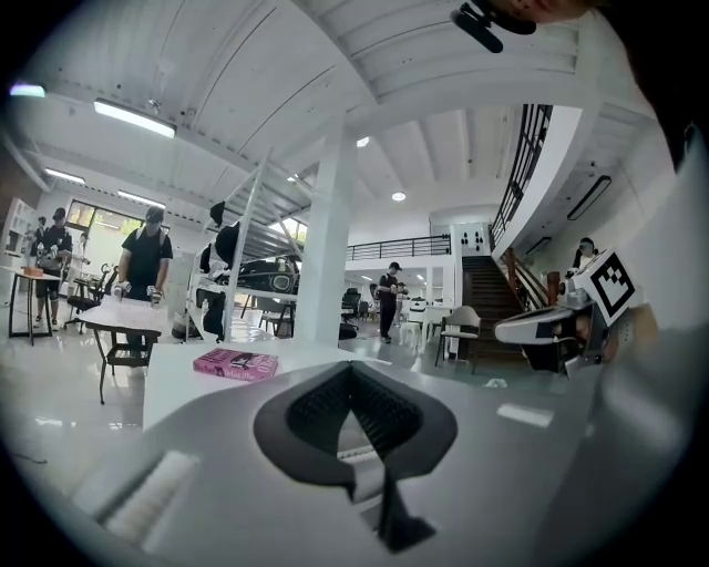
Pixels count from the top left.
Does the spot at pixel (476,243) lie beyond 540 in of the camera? No
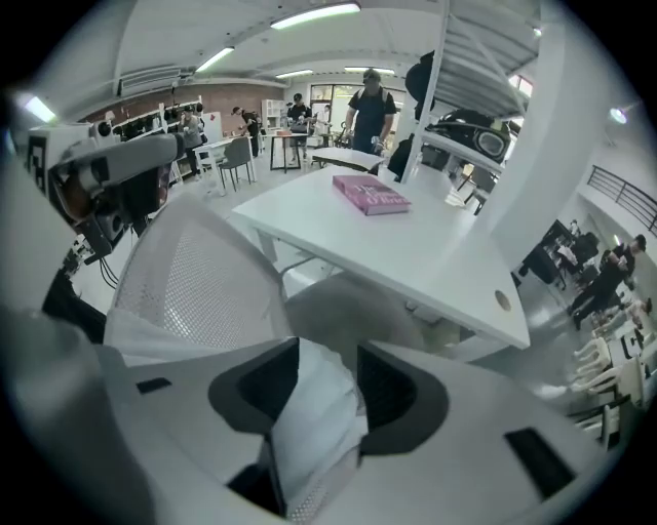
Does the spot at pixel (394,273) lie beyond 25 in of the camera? No
